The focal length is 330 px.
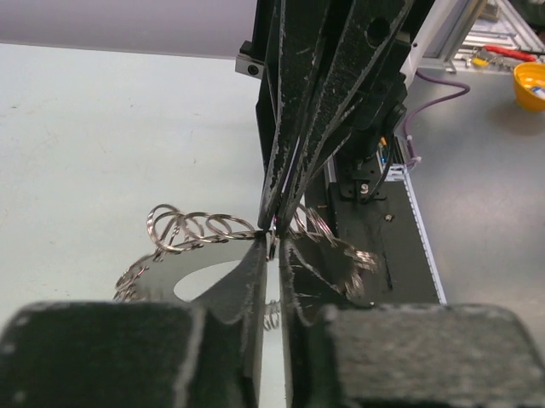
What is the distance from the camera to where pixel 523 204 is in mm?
522

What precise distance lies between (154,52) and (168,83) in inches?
4.54

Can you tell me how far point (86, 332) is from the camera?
0.109 ft

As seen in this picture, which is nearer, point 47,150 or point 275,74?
point 275,74

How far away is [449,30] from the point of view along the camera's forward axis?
0.685m

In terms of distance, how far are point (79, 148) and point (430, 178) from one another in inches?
21.63

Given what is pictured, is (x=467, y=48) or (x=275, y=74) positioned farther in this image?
(x=467, y=48)

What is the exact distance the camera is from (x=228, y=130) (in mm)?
551

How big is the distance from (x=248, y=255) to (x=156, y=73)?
0.602 m

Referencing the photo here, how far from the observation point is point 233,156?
52.0 cm

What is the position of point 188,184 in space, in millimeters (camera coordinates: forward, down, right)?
(481, -31, -125)

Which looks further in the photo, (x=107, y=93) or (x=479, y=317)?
(x=107, y=93)

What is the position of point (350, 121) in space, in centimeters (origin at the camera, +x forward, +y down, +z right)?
(17.3, -4.4, 3.9)

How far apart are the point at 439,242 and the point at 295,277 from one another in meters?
0.434

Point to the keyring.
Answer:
(187, 228)

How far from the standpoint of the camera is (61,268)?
39.4cm

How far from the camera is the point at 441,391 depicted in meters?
0.030

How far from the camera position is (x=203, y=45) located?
0.705 meters
